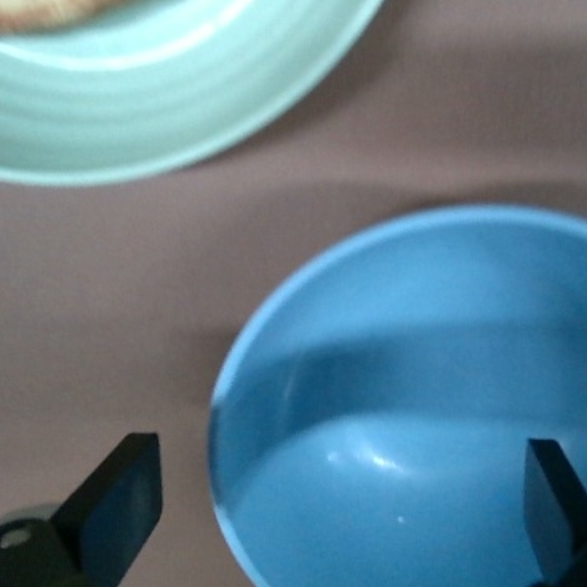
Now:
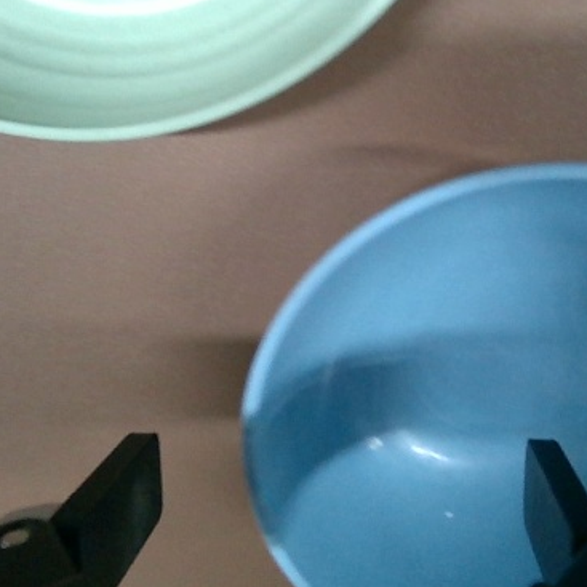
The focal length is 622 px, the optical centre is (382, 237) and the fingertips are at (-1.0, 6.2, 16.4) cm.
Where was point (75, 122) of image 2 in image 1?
[56, 166]
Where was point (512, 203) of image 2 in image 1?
[457, 234]
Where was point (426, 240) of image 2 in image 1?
[380, 267]
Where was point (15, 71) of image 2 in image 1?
[2, 119]
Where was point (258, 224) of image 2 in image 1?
[227, 254]
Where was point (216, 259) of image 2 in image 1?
[189, 286]
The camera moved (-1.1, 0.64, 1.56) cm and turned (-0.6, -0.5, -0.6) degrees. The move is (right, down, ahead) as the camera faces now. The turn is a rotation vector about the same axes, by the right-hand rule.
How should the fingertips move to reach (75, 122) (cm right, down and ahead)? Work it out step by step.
Same point in image 1: (56, 166)
Lens distortion: small
With the camera's turn undone = (56, 166) rotated by (0.6, 0.5, 0.6) degrees = (63, 156)
Disparity in y = 156 − 122 = 34 px
Pixels from centre = 156 − 237 = -81 px
Depth = (focal length × move down − pixels from centre × move ahead) / disparity = (622 × 0.64 − (-81) × 1.56) / 34 = (398.08 − (-126.36)) / 34 = 524.44 / 34 = 15.4 cm
Right of the camera = (x − centre x) × depth / focal length = (75 − 382) × 15.4 / 622 = -7.6 cm
Down from the camera = (y − centre y) × depth / focal length = (122 − 237) × 15.4 / 622 = -2.8 cm
Offset = (right, down, depth) − fingertips = (-7.6, -2.8, 15.4) − (-1.0, 6.2, 16.4) = (-6.6, -9.0, -1.0) cm
Would the fingertips close on that exact spot? no
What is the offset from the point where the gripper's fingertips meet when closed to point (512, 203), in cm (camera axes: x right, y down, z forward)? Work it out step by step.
Same point in image 1: (457, 234)
Lens distortion: small
With the camera's turn undone = (457, 234) rotated by (0.6, 0.5, 0.6) degrees = (463, 228)
Disparity in x = 463 − 512 = -49 px
Pixels from centre = 463 − 382 = 81 px
Depth = (focal length × move right − pixels from centre × move ahead) / disparity = (622 × (-1.1) − 81 × 1.56) / (-49) = (-684.2 − 126.36) / (-49) = -810.56 / (-49) = 16.5 cm
Right of the camera = (x − centre x) × depth / focal length = (512 − 382) × 16.5 / 622 = 3.4 cm
Down from the camera = (y − centre y) × depth / focal length = (203 − 237) × 16.5 / 622 = -0.9 cm
Offset = (right, down, depth) − fingertips = (3.4, -0.9, 16.5) − (-1.0, 6.2, 16.4) = (4.4, -7.1, 0.1) cm
Would the fingertips close on that exact spot? no
